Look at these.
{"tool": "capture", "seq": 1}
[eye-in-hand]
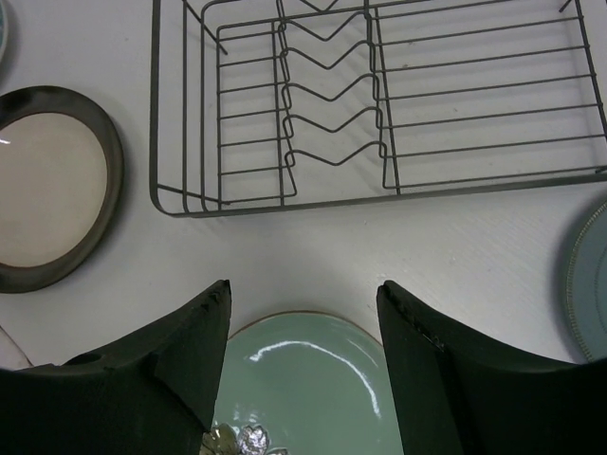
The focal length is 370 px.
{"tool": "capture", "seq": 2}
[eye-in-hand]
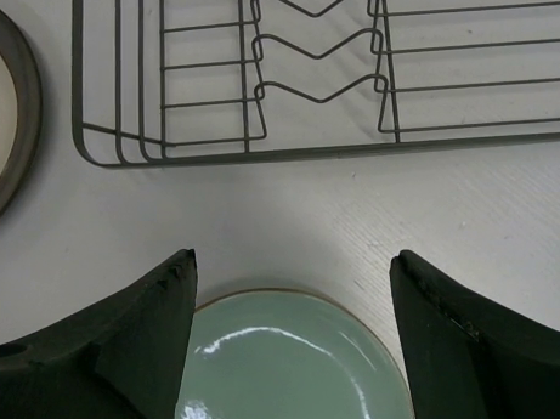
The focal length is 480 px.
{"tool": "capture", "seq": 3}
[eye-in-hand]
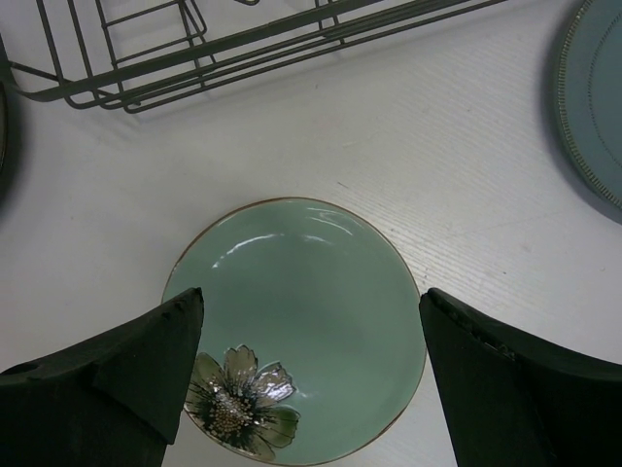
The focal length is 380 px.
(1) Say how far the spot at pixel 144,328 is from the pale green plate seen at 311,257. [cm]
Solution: roughly 19.7 centimeters
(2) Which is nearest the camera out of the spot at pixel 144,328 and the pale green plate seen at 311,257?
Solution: the spot at pixel 144,328
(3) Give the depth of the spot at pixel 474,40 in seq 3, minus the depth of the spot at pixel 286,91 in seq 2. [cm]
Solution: -7.1 centimeters
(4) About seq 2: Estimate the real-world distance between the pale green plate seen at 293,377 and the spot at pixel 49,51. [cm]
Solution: roughly 31.7 centimeters
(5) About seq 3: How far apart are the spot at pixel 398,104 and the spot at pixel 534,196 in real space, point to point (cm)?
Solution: roughly 12.5 centimeters
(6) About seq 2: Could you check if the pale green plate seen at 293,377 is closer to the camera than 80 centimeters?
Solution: yes
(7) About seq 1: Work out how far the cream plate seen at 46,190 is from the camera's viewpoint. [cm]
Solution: roughly 40.5 centimeters
